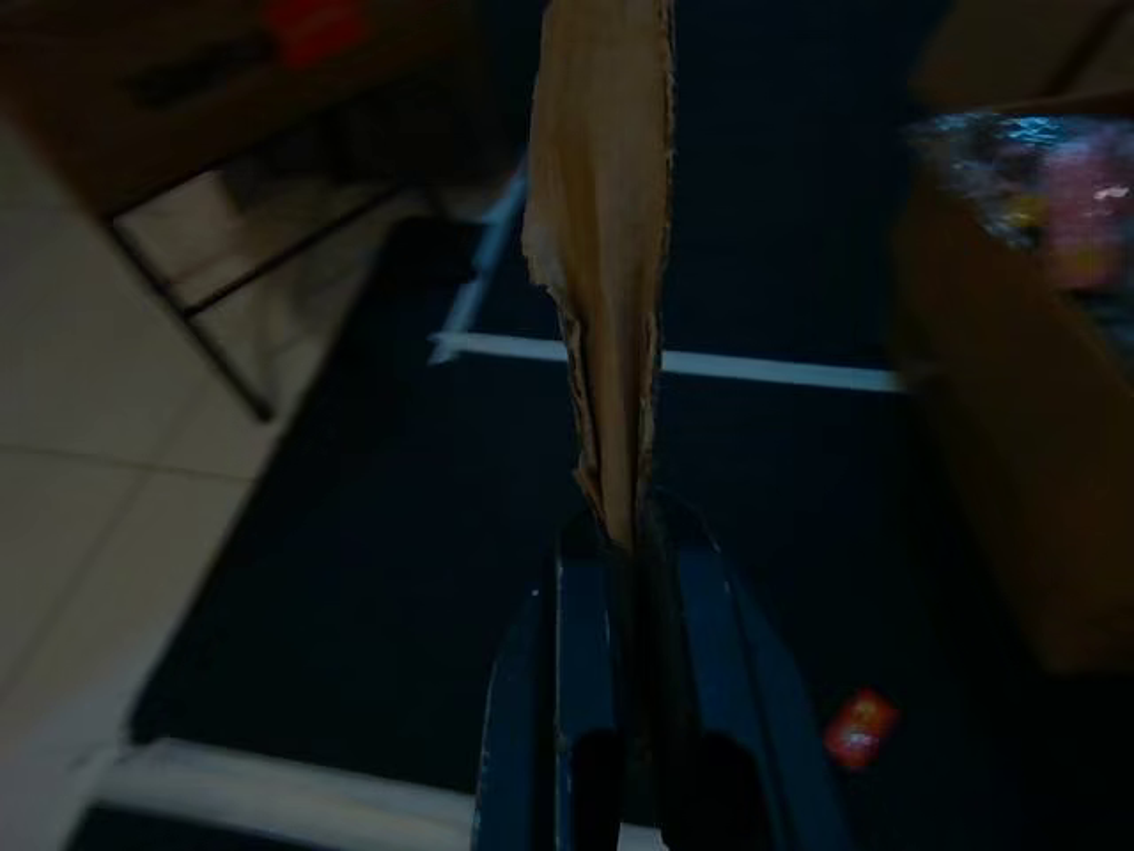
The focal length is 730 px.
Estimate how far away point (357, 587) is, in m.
0.852
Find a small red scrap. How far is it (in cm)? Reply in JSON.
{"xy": [860, 724], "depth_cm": 69.7}
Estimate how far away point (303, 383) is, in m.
1.077
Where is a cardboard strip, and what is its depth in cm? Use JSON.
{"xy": [603, 233], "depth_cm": 9.6}
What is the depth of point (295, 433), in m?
1.014
